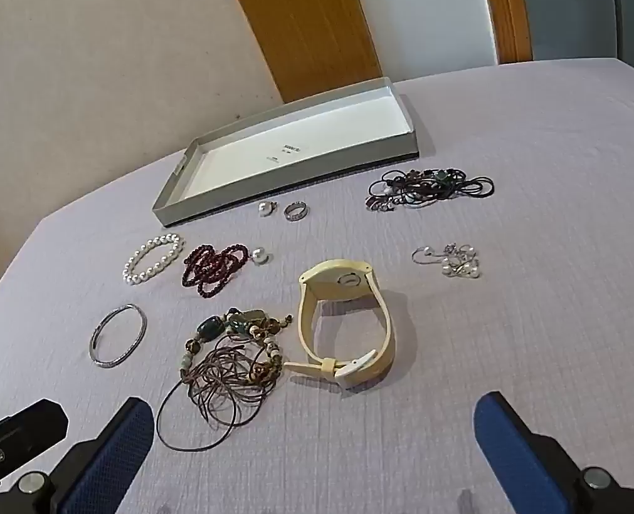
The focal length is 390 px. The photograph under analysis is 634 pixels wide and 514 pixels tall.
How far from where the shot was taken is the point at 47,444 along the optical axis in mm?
116

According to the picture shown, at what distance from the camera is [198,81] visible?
0.578 m

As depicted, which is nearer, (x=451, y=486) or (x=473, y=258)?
(x=451, y=486)

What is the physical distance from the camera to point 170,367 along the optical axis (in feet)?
0.900

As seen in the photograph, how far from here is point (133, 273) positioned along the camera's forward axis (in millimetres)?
393

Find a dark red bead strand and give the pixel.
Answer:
(214, 267)

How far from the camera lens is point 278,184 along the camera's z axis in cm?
39.2

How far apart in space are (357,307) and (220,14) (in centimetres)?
50.8

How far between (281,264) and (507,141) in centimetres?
25.5

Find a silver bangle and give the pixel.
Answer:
[117, 335]

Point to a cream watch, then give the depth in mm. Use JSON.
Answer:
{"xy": [347, 326], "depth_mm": 250}

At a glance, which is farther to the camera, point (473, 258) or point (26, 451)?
point (473, 258)

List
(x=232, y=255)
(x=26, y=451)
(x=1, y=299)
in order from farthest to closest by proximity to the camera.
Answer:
(x=1, y=299), (x=232, y=255), (x=26, y=451)

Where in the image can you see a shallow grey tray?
[183,195]

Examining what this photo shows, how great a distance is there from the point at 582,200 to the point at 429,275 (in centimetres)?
15.1

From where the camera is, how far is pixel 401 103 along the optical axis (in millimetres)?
427

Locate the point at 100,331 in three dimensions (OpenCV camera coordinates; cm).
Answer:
(-21.8, 7.1, 33.9)

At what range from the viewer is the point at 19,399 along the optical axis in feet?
1.016

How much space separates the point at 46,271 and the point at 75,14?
0.443 metres

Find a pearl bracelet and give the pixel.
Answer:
(150, 258)

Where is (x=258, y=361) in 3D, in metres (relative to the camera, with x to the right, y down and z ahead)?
(-0.040, 0.070, 0.251)

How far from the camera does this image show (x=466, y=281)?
24.3 cm

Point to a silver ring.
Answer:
(295, 210)
